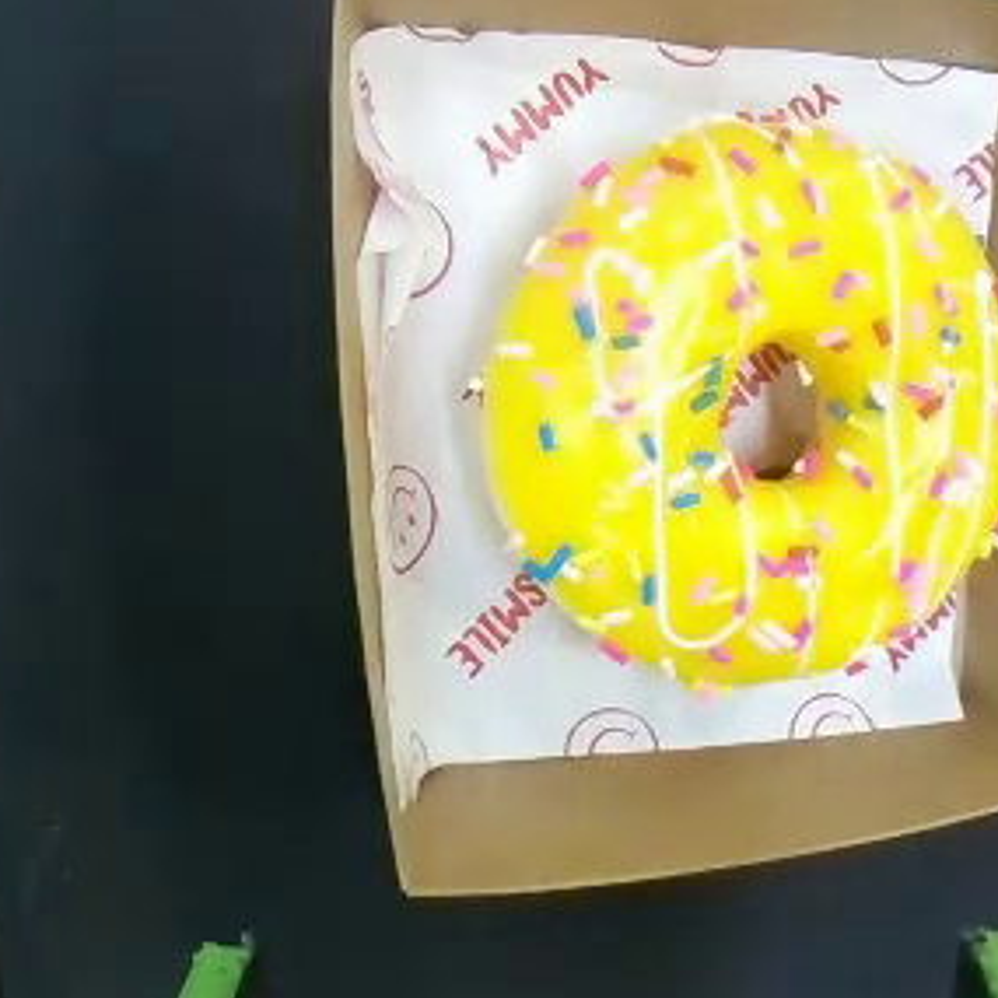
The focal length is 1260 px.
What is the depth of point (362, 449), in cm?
19.2
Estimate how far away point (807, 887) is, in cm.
25.6
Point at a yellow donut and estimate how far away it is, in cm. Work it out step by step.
Pixel: (747, 236)
Opposite edges: (752, 127), (752, 681)
Size in the image = 681 - 127 = 554 px
Real size ≈ 8.9 cm
Distance from the camera = focal length · real size / size in the image = 1260 · 8.9 / 554 = 20.2 cm
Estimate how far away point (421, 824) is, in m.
0.216
